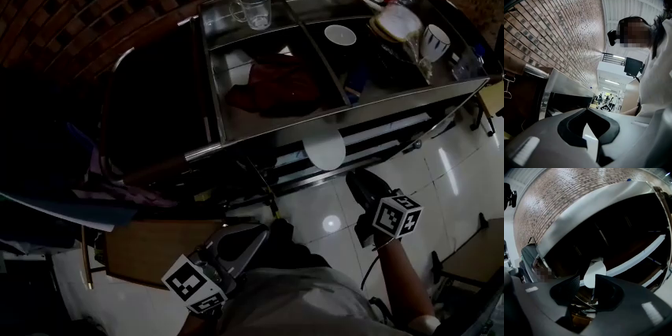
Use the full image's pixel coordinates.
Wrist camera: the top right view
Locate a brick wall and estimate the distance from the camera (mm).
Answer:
(561, 38), 473 mm

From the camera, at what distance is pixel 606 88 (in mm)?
5030

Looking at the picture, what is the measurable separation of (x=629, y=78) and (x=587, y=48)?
100.12 inches

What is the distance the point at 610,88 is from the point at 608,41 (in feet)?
13.87

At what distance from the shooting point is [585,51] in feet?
3.65

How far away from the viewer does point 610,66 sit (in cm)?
262.6

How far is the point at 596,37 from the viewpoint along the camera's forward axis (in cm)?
144.8

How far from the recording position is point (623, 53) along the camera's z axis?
3.75 metres

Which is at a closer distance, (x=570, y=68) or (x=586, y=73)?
(x=570, y=68)

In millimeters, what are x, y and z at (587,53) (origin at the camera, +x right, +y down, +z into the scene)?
(2, -835, 1287)

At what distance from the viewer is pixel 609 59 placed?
308.9cm

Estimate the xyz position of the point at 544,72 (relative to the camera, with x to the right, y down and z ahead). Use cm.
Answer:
(-13.2, -3.5, 12.4)

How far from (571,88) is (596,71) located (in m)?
2.78

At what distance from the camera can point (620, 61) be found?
9.447 feet

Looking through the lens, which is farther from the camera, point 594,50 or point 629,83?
point 594,50

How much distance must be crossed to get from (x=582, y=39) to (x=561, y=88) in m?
1.17

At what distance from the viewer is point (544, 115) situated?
13.1cm

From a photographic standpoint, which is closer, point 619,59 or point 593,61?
point 593,61
